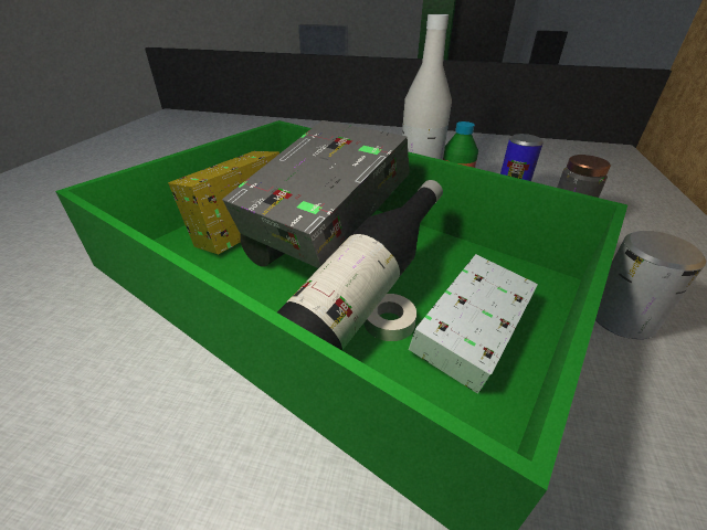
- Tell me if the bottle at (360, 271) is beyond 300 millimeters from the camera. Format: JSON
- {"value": true}
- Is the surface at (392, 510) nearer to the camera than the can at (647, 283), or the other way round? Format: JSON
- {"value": "surface at (392, 510)"}
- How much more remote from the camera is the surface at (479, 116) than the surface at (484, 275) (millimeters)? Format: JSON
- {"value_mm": 579}
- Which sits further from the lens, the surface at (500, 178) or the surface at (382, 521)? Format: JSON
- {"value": "surface at (500, 178)"}
